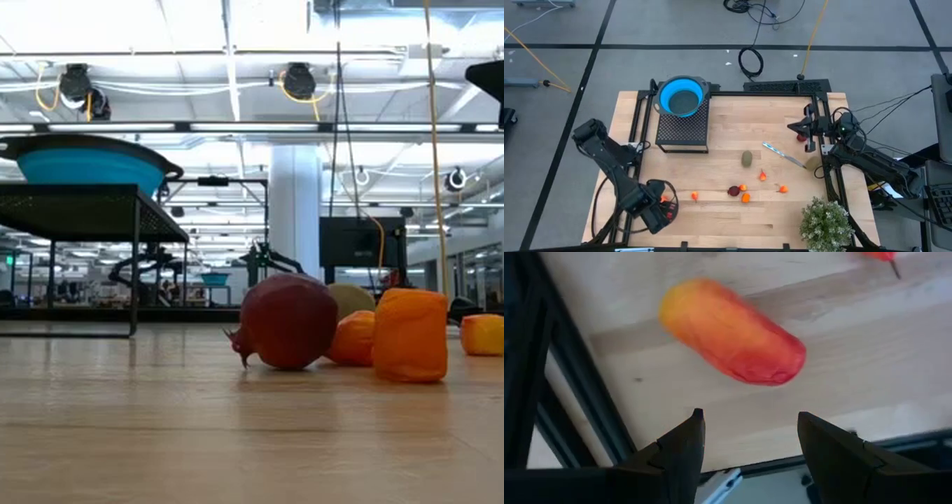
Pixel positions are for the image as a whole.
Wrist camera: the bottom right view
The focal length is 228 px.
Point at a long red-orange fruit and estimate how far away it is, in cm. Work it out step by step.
Position in the image: (732, 331)
Edge pixels: (669, 289), (792, 379)
Size in the image = √((792 − 669)² + (379 − 289)²) = 152 px
True size ≈ 10.7 cm
Distance from the camera = focal length × true size ÷ size in the image = 228 × 10.7 ÷ 152 = 16.1 cm
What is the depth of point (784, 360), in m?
0.157
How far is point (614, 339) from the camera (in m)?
0.196
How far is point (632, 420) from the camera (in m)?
0.228
